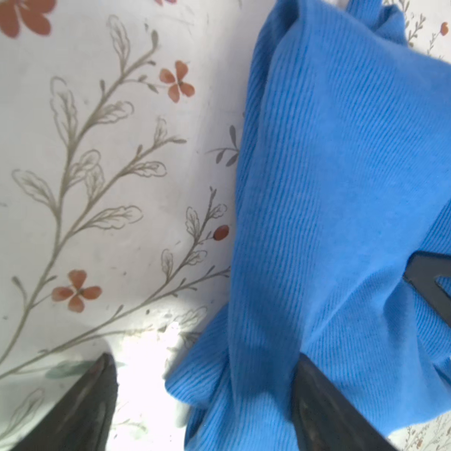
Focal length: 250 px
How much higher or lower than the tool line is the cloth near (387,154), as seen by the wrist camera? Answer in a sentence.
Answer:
Go 6.7 cm up.
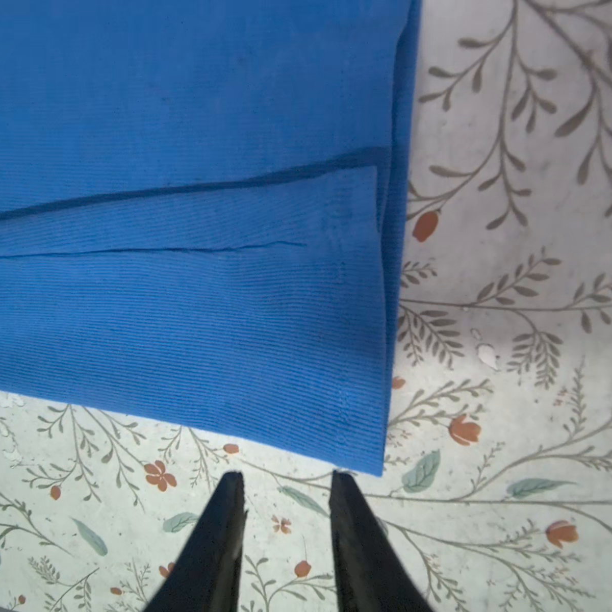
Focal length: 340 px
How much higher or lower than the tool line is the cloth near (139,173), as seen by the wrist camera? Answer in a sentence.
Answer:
Go 6.8 cm up.
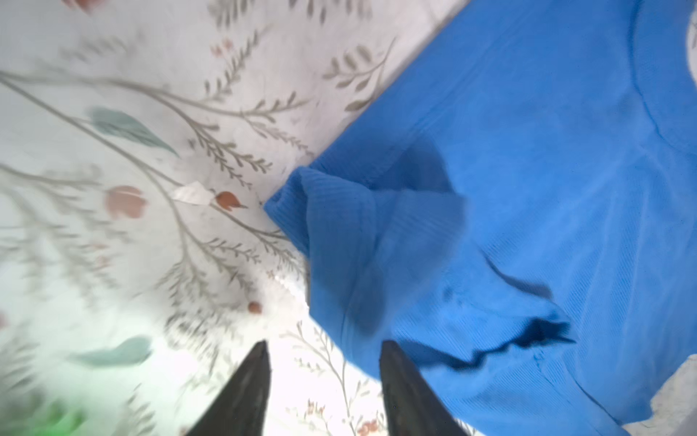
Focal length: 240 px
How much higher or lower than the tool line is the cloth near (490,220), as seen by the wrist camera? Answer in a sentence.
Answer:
Go 3.1 cm up.
